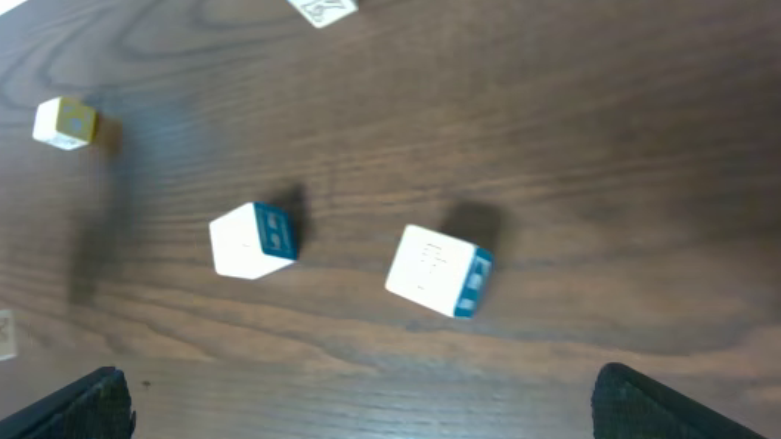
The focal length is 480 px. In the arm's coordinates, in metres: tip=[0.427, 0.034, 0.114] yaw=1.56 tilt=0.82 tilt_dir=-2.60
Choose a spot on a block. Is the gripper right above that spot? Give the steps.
Block: pixel (439, 274)
Going straight down, the gripper lands at: (499, 376)
Gap right in the picture ≈ -0.013 m
Gap up in the picture ≈ 0.040 m
Picture right, in the arm's axes = (cos(yaw), sin(yaw)) = (cos(1.56), sin(1.56)) = (0.011, 1.000)
Picture up, in the arm's axes = (-sin(yaw), cos(yaw)) = (-1.000, 0.011)
Move = gap right × picture right + gap up × picture up = -0.013 × (0.011, 1.000) + 0.040 × (-1.000, 0.011) = (-0.040, -0.013) m
New position = tip + move = (0.427, 0.034) + (-0.040, -0.013) = (0.387, 0.021) m
Length of the move = √((-0.040)² + (-0.013)²) = 0.042 m
Lined up (within 0.02 m)? 0.042 ≥ 0.02, so no
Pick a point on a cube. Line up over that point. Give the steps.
Cube: pixel (315, 2)
Going straight down, the gripper lands at: (499, 376)
Gap right in the picture ≈ -0.083 m
Gap up in the picture ≈ 0.198 m
Picture right, in the arm's axes = (cos(yaw), sin(yaw)) = (cos(1.56), sin(1.56)) = (0.011, 1.000)
Picture up, in the arm's axes = (-sin(yaw), cos(yaw)) = (-1.000, 0.011)
Move = gap right × picture right + gap up × picture up = -0.083 × (0.011, 1.000) + 0.198 × (-1.000, 0.011) = (-0.199, -0.081) m
New position = tip + move = (0.427, 0.034) + (-0.199, -0.081) = (0.228, -0.047) m
Length of the move = √((-0.199)² + (-0.081)²) = 0.215 m
Already lined up (within 0.02 m)? 0.215 ≥ 0.02, so no
